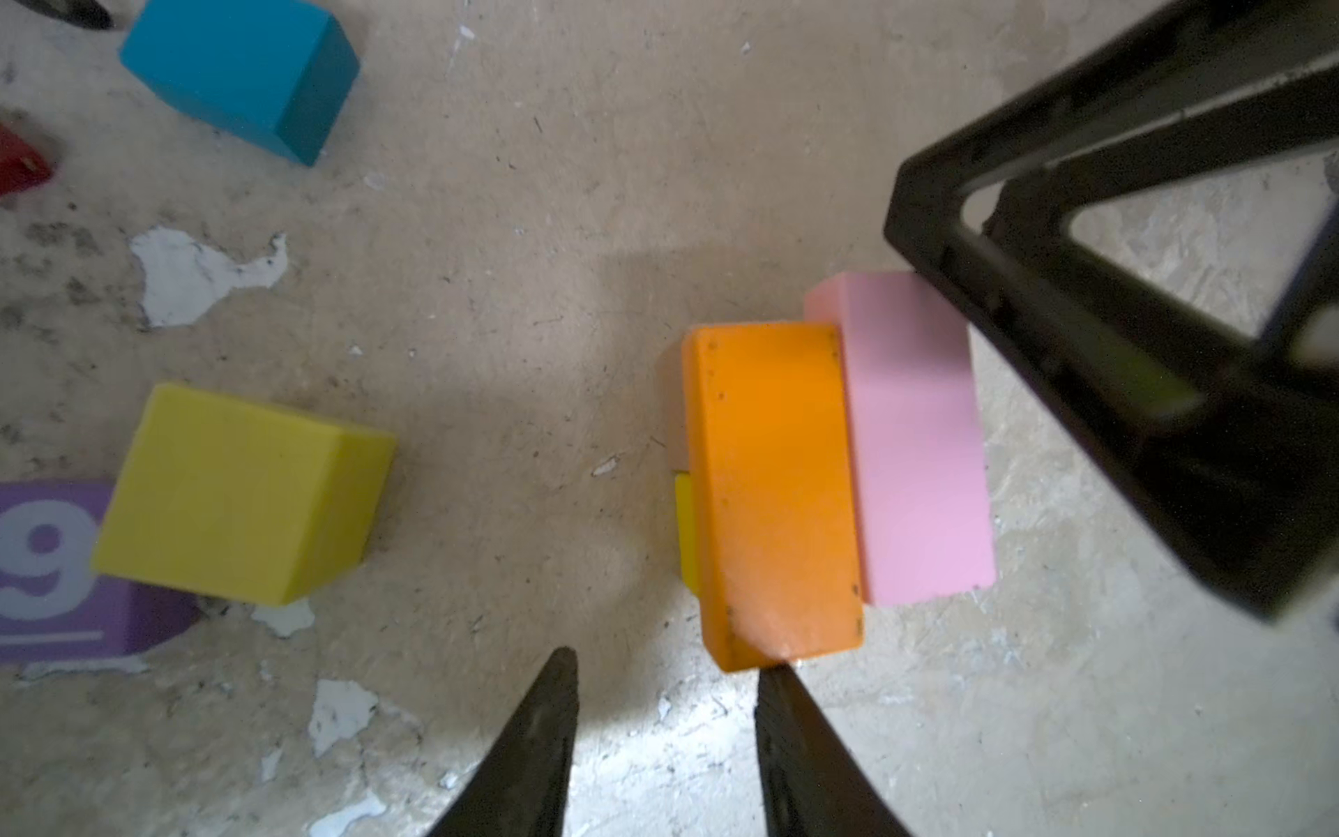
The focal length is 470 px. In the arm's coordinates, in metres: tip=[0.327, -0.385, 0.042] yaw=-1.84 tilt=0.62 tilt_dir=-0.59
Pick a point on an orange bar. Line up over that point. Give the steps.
Orange bar: at (778, 559)
Going straight down, the gripper lands at: (638, 637)
Gap right in the picture ~ 0.018 m
Gap up in the picture ~ 0.025 m
Picture right, in the arm's axes = (cos(yaw), sin(yaw)) = (cos(-1.84), sin(-1.84)) = (-0.266, -0.964)
Picture up, in the arm's axes = (-sin(yaw), cos(yaw)) = (0.964, -0.266)
Move = gap right * picture right + gap up * picture up = 0.018 * (-0.266, -0.964) + 0.025 * (0.964, -0.266) = (0.019, -0.024) m
Target = tip + move = (0.327, -0.385) + (0.019, -0.024) = (0.346, -0.409) m
Length of the move = sqrt(0.019**2 + (-0.024)**2) = 0.031 m
Lined up before moving (within 0.02 m)? 0.031 >= 0.02, so no
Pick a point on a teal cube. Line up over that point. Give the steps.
Teal cube: at (253, 65)
Going straight down, the gripper lands at: (638, 637)
Gap right in the picture ~ -0.085 m
Gap up in the picture ~ 0.119 m
Picture right, in the arm's axes = (cos(yaw), sin(yaw)) = (cos(-1.84), sin(-1.84)) = (-0.266, -0.964)
Picture up, in the arm's axes = (-sin(yaw), cos(yaw)) = (0.964, -0.266)
Move = gap right * picture right + gap up * picture up = -0.085 * (-0.266, -0.964) + 0.119 * (0.964, -0.266) = (0.137, 0.050) m
Target = tip + move = (0.327, -0.385) + (0.137, 0.050) = (0.464, -0.335) m
Length of the move = sqrt(0.137**2 + 0.050**2) = 0.146 m
Lined up before moving (within 0.02 m)? 0.146 >= 0.02, so no
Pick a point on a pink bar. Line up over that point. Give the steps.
Pink bar: at (918, 451)
Going straight down, the gripper lands at: (638, 637)
Gap right in the picture ~ 0.047 m
Gap up in the picture ~ 0.043 m
Picture right, in the arm's axes = (cos(yaw), sin(yaw)) = (cos(-1.84), sin(-1.84)) = (-0.266, -0.964)
Picture up, in the arm's axes = (-sin(yaw), cos(yaw)) = (0.964, -0.266)
Move = gap right * picture right + gap up * picture up = 0.047 * (-0.266, -0.964) + 0.043 * (0.964, -0.266) = (0.029, -0.057) m
Target = tip + move = (0.327, -0.385) + (0.029, -0.057) = (0.356, -0.442) m
Length of the move = sqrt(0.029**2 + (-0.057)**2) = 0.064 m
Lined up before moving (within 0.02 m)? 0.064 >= 0.02, so no
